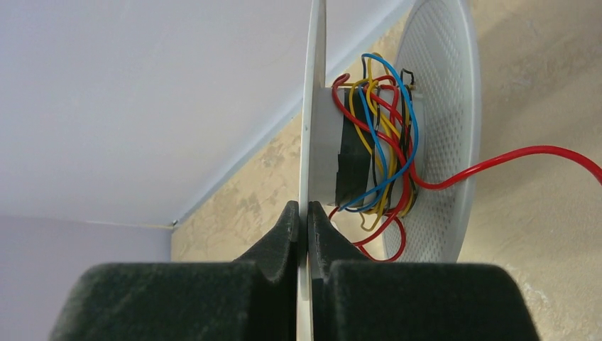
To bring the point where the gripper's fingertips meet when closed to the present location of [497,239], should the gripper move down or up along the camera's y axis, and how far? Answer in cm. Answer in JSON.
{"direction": "down", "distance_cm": 4.3}

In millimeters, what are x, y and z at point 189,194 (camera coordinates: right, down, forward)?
(-299, 48, 786)

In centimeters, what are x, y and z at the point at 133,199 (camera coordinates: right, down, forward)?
(-43.0, 6.0, 76.2)

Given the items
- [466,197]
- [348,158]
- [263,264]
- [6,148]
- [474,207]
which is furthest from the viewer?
[6,148]

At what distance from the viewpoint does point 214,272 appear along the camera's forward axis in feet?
0.110

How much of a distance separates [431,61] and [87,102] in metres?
0.523

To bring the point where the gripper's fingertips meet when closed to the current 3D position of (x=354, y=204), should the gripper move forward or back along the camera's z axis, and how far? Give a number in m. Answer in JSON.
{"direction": "forward", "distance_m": 0.029}

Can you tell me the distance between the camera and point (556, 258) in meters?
0.243

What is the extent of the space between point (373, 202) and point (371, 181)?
0.039 ft

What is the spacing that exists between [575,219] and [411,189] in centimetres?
17.3

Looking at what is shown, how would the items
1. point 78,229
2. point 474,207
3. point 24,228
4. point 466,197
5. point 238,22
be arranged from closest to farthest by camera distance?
point 466,197 → point 474,207 → point 238,22 → point 24,228 → point 78,229

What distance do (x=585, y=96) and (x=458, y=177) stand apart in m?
0.218

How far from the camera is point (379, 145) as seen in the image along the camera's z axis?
167 millimetres

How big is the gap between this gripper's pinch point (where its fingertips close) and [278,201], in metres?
0.387

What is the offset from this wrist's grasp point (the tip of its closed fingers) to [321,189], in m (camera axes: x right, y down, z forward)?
(0.010, -0.007, 0.027)

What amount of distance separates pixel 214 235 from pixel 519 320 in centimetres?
70.5

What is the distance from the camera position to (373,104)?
170mm

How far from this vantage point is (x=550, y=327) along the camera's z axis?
0.238 metres

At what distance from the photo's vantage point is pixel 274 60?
480 mm

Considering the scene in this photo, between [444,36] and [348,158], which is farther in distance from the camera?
[348,158]

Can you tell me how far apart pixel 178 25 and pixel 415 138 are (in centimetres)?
37.3

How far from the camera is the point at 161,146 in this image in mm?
604

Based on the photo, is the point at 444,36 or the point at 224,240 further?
the point at 224,240

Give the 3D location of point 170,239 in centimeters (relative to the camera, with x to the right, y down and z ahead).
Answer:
(-41.6, 19.3, 93.8)

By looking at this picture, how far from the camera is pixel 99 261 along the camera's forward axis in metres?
0.790

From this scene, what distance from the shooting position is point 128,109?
0.507 metres

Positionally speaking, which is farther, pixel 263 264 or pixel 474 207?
pixel 474 207
